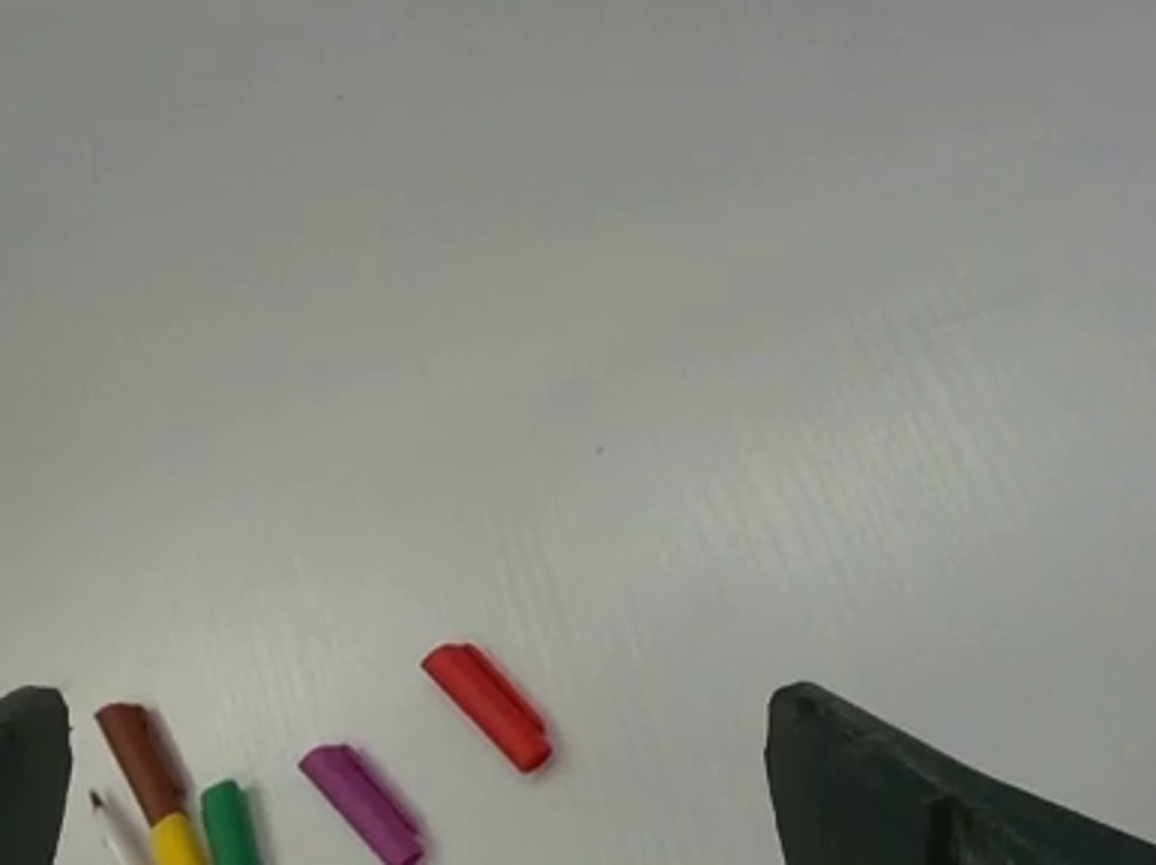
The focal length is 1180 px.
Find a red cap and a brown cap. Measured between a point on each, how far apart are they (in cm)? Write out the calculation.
Red cap: at (459, 668), depth ≈ 31.8 cm
Brown cap: at (127, 722), depth ≈ 35.2 cm
Offset in the image plane ≈ 10.0 cm
Depth offset = 35.2 - 31.8 = 3.4 cm
Straight-line distance = sqrt(offset in the image plane^2 + depth offset^2) = sqrt(10.0^2 + 3.4^2) = 10.6 cm
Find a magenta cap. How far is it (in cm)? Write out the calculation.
Location: (333, 767)
Edges: (317, 748), (417, 863)
Span in the image = sqrt((417 - 317)^2 + (863 - 748)^2) = 152 px
True span ≈ 4.2 cm
Distance from the camera = focal length * true span / span in the image = 1180 * 4.2 / 152 = 32.6 cm
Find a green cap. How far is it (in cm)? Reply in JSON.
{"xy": [229, 809], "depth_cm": 33.3}
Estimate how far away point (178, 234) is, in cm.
40.6
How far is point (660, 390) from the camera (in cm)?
32.6
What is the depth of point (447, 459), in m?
0.345
